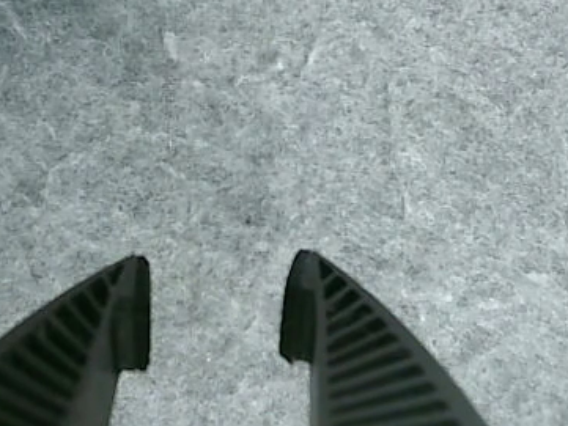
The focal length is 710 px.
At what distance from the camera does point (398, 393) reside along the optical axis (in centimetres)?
9.9

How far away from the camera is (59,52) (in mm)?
231

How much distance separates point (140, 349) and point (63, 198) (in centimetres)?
11.8

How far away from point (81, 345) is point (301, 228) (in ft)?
0.471

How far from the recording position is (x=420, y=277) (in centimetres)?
25.1

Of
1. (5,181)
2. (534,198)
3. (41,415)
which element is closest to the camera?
(41,415)

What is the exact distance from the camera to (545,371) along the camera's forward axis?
0.847 feet

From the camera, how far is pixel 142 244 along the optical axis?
0.764ft

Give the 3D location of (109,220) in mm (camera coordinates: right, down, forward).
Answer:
(-57, 3, 231)

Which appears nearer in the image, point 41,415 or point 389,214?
point 41,415

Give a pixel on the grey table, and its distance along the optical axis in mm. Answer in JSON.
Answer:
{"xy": [446, 10], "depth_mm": 261}

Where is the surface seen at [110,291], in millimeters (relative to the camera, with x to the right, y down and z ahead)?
(-29, 13, 119)

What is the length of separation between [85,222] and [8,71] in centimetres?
5.6

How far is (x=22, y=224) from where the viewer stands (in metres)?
0.225

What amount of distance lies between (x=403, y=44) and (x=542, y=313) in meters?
0.106

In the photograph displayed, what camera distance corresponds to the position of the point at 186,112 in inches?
9.38

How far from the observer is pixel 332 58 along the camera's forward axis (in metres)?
0.250

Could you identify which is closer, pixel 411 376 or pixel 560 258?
pixel 411 376
